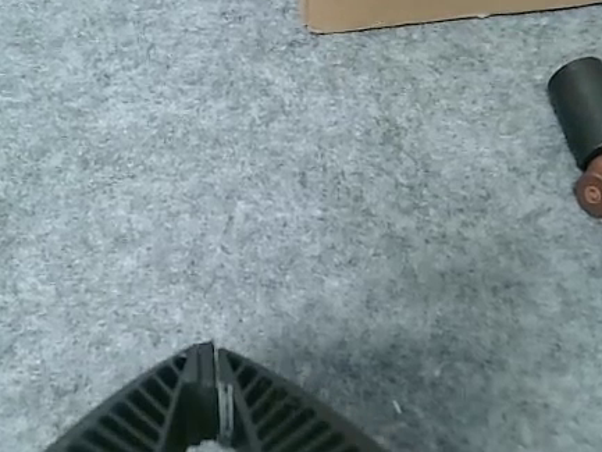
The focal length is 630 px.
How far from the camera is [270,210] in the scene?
0.668 ft

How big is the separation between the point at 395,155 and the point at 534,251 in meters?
0.054

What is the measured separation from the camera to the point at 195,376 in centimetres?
11.5

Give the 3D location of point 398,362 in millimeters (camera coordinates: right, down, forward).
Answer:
(28, 39, 179)

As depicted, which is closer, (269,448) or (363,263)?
(269,448)

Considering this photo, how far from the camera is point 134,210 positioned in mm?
202

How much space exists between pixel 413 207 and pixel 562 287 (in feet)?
0.162

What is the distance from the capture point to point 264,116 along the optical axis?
0.732 feet

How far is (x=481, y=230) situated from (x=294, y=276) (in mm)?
61

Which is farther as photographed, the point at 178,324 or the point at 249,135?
the point at 249,135

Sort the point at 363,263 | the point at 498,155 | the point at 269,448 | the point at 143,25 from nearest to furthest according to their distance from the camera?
the point at 269,448 → the point at 363,263 → the point at 498,155 → the point at 143,25

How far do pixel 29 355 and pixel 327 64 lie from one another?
14.4cm

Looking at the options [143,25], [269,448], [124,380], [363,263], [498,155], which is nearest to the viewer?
[269,448]

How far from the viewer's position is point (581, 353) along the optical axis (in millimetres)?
182

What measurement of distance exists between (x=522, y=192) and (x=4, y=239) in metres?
0.167

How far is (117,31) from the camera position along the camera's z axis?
0.242 meters

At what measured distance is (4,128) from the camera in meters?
0.217

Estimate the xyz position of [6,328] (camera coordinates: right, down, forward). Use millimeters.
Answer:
(-88, 31, 180)

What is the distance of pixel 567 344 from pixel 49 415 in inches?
5.80

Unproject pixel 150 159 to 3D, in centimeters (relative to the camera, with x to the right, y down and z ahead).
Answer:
(-5.1, -2.3, 21.3)

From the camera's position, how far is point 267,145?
8.53 inches

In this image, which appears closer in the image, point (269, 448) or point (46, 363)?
point (269, 448)

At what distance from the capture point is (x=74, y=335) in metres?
0.180
